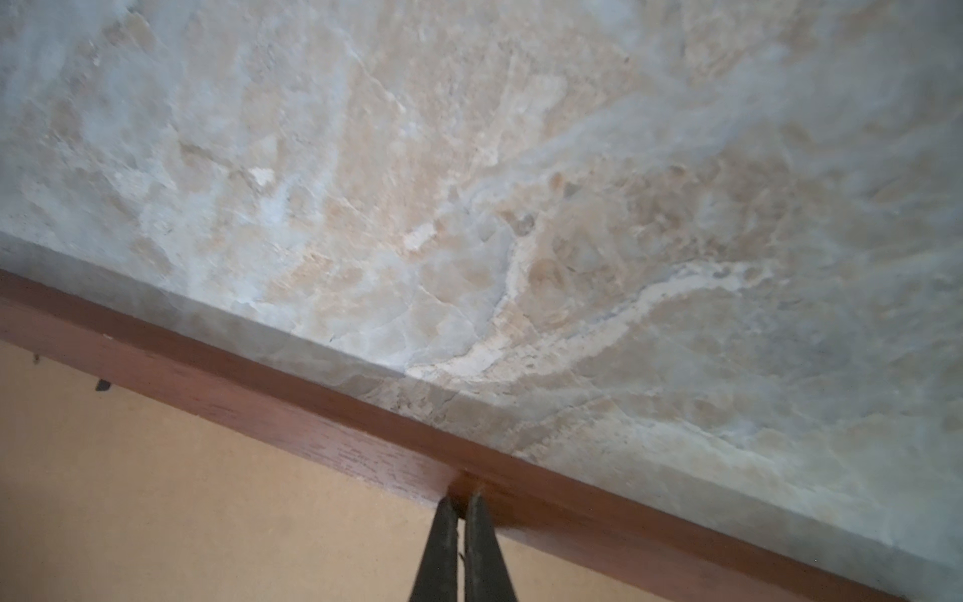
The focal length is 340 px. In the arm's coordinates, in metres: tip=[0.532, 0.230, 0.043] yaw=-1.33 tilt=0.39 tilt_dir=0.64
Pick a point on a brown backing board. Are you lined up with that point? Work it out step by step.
Brown backing board: at (570, 519)
Spot straight below the gripper: (470, 481)
Offset right in the image ≈ 0.030 m
Offset up in the image ≈ 0.000 m
Image right, in the arm's axes = (cos(yaw), sin(yaw)) = (cos(-1.33), sin(-1.33)) = (0.238, -0.971)
Image up, in the arm's axes = (-sin(yaw), cos(yaw)) = (0.971, 0.238)
Move = offset right · image right + offset up · image up = 0.030 · (0.238, -0.971) + 0.000 · (0.971, 0.238) = (0.007, -0.029) m
Goal = tip + move = (0.532, 0.230) + (0.007, -0.029) = (0.539, 0.201) m
Distance to move = √(0.007² + (-0.029)²) = 0.030 m
Lined up (within 0.02 m)? 0.030 ≥ 0.02, so no
